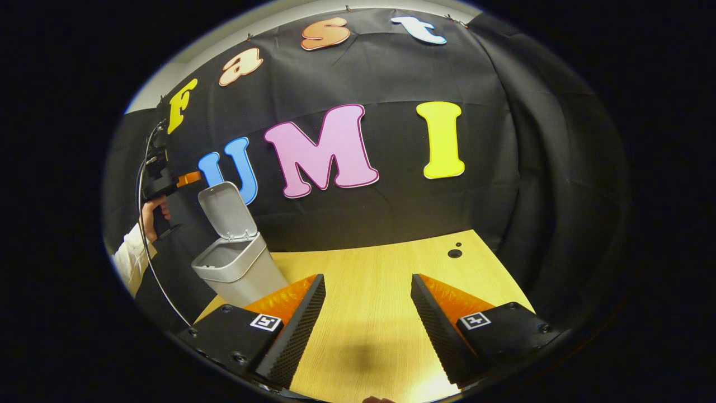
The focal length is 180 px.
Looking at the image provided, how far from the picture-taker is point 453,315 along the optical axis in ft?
0.247

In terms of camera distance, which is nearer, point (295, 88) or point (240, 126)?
point (295, 88)

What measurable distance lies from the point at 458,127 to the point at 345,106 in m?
0.369

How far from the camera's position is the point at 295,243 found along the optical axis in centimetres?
74.2

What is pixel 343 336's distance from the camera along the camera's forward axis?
1.083 ft

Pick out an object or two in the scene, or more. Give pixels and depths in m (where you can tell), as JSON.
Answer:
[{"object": "grey desktop bin", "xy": [241, 270], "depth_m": 0.324}, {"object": "bare wooden table", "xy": [381, 262], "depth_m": 0.616}, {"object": "white sleeve", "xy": [128, 258]}]

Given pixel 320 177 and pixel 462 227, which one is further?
pixel 462 227

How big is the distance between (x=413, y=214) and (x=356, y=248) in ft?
0.937

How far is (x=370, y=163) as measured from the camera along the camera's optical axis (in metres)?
0.550

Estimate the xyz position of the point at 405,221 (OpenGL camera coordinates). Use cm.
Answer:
(16.7, -6.4, -64.7)

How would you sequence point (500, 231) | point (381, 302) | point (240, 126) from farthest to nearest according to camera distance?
point (500, 231) > point (240, 126) > point (381, 302)

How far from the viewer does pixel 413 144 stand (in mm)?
509

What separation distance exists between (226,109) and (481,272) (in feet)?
3.794

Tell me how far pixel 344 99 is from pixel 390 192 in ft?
1.241

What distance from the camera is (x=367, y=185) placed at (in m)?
0.587

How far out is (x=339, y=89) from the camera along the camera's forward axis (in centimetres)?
44.4

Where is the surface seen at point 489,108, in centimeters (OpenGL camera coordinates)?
(45.2, 39.0, -41.3)

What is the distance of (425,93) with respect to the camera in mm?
424
